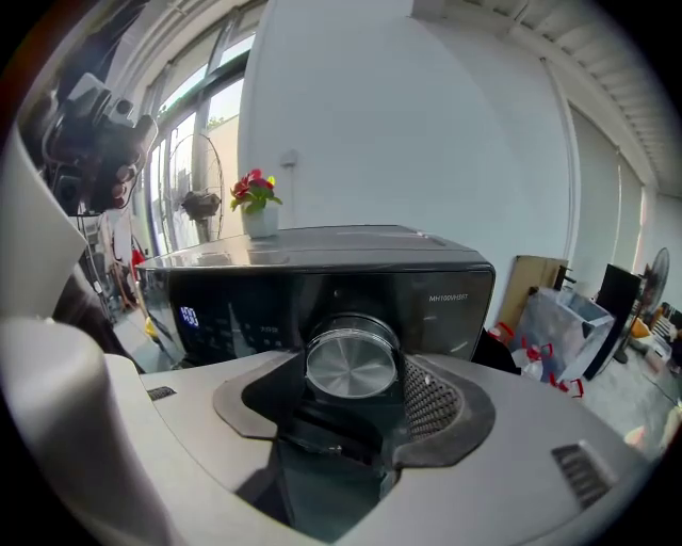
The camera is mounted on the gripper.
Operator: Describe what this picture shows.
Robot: A fisheye view shows a gripper reaching for a round knob on a black appliance in a bright, white-walled room, with windows on the left and assorted clutter on the right.
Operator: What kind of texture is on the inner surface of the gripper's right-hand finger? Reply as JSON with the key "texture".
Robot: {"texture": "bumpy grid"}
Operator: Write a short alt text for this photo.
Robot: A robot gripper holds its jaws around the silver dial of a dark appliance with a flower pot on top.
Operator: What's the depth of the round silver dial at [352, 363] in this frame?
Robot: 9.1 cm
